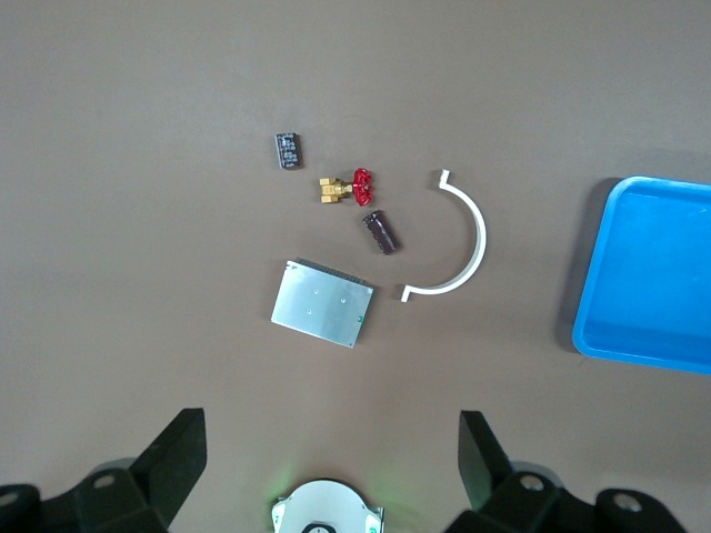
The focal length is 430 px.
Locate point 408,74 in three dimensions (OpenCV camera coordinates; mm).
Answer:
(68, -271, 591)

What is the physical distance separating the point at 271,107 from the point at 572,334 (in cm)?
54.4

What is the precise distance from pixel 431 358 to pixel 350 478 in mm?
259

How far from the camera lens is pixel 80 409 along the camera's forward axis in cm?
73.9

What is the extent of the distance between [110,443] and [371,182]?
2.101ft

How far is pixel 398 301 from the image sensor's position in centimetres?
66.1

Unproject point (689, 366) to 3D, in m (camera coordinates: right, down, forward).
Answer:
(0.477, 0.138, 0.616)

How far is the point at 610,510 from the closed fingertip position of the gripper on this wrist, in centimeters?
9.7

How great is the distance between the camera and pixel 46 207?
0.665m

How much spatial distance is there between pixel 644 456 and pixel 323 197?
25.87 inches

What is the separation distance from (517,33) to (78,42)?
2.014 ft

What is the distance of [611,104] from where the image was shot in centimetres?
58.0

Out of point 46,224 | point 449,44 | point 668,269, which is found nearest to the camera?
point 449,44

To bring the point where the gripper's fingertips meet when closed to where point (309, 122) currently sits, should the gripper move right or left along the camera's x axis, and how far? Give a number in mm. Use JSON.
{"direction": "left", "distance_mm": 61}

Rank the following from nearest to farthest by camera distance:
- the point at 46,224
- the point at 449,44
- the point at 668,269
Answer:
the point at 449,44 < the point at 668,269 < the point at 46,224

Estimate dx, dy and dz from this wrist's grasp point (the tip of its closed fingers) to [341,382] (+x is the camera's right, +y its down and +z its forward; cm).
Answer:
(-1.8, 11.8, 53.2)

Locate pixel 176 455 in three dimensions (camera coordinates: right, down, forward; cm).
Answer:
(-5.5, 5.5, 12.7)

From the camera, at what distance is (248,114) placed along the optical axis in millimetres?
617

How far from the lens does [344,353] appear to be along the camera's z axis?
0.685 meters

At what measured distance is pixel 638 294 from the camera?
63.0 centimetres

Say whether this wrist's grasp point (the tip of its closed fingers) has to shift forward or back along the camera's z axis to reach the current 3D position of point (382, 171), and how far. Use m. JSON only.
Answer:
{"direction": "forward", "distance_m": 0.457}

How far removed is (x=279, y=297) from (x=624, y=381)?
0.548m

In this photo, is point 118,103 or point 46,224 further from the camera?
point 46,224

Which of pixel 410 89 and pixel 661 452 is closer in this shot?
pixel 410 89

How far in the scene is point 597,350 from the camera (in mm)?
623

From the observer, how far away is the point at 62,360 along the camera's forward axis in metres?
0.721
